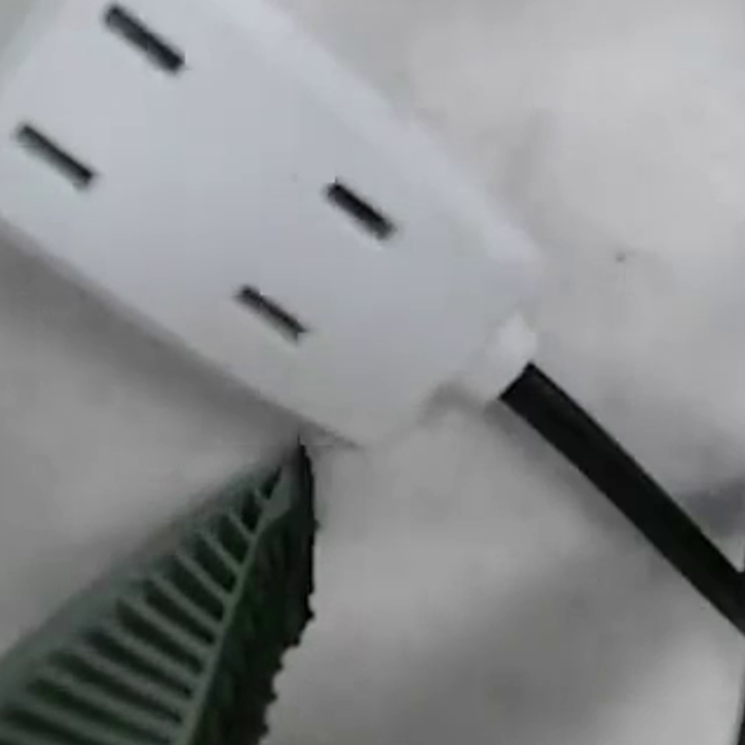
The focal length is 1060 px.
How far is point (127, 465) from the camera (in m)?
0.105
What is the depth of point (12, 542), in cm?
10.9
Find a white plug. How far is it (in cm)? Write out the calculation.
Pixel: (167, 141)
Edge pixels: (30, 26), (452, 387)
Apparent span = √((452 − 30)² + (387 − 26)²) = 555 px
Real span ≈ 4.5 cm
Distance from the camera = focal length × real span ÷ apparent span = 1060 × 4.5 ÷ 555 = 8.6 cm
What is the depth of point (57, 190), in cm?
8.2
